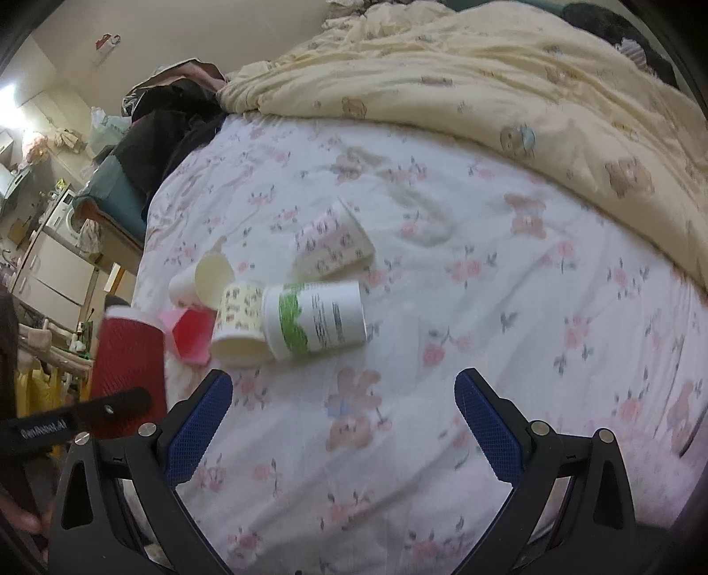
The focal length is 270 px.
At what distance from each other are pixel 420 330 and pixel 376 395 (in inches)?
2.77

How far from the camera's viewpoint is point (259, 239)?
1.212 feet

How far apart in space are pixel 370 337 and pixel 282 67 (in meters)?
0.778

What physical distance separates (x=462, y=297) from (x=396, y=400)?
110mm

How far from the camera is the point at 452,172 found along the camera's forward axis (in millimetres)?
294

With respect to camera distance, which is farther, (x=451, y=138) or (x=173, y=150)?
(x=173, y=150)

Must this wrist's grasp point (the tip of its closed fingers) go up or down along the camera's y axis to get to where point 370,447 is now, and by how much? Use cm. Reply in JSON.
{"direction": "down", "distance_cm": 8.9}

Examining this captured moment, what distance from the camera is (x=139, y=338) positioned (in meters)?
0.165

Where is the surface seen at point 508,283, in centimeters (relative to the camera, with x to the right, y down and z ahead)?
(15.2, -1.0, 21.9)

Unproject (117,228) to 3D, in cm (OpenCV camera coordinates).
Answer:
(-52.6, -15.4, 46.1)

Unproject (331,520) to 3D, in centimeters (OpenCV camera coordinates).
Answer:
(-0.9, 18.4, 16.5)

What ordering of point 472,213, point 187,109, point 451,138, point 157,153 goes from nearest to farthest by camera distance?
point 472,213, point 451,138, point 157,153, point 187,109

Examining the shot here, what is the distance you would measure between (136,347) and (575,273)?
0.384 m

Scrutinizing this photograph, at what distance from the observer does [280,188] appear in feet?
1.354

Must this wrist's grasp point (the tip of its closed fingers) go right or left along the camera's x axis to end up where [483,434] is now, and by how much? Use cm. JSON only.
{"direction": "right", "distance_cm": 5.0}

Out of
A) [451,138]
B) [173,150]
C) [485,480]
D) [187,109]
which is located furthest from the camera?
[187,109]

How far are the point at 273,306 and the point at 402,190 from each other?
21.3 centimetres

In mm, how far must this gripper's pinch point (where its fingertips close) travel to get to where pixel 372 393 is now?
110

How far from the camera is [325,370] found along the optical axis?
24.9cm

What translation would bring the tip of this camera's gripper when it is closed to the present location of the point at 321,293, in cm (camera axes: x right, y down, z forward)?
(-1.9, -3.8, 9.7)

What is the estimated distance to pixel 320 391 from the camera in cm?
24.0

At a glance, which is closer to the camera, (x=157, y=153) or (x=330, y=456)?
(x=330, y=456)

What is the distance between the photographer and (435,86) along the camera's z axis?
1.012 feet

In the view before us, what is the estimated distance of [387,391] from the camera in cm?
22.2

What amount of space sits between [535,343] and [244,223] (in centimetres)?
41.4

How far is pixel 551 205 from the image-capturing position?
227 mm

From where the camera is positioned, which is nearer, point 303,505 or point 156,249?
point 303,505
